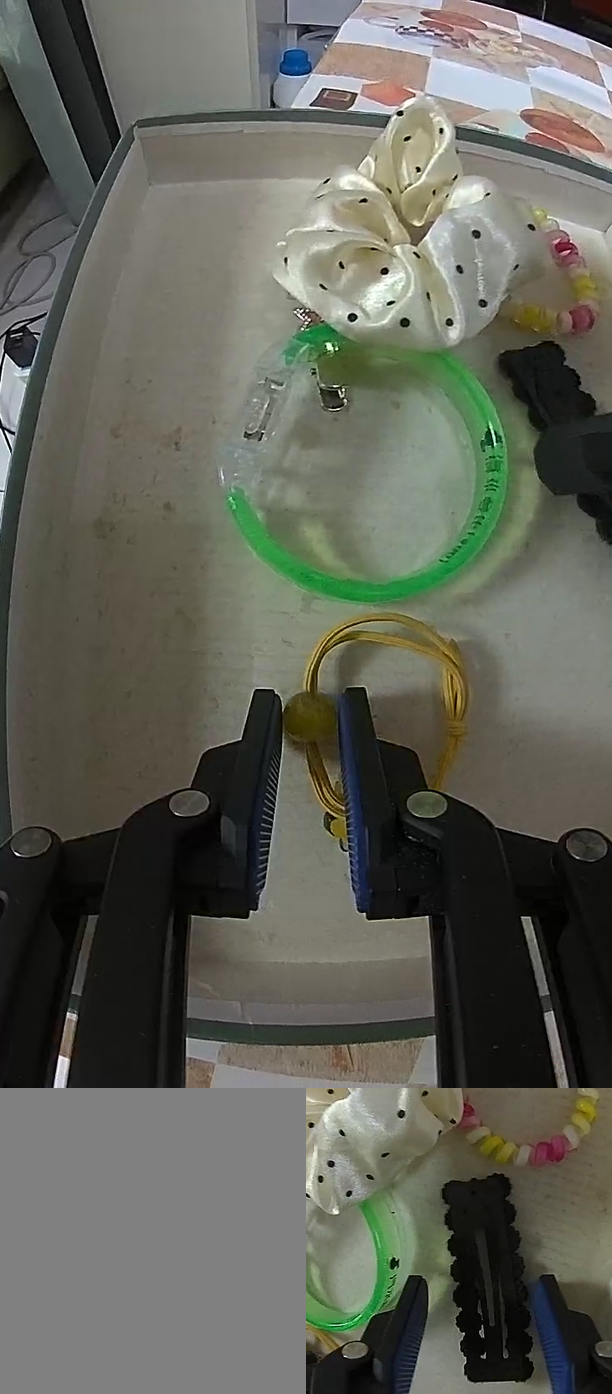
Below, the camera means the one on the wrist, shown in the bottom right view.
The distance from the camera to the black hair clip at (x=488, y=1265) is 12.8cm.
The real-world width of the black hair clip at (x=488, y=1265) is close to 2.7cm.
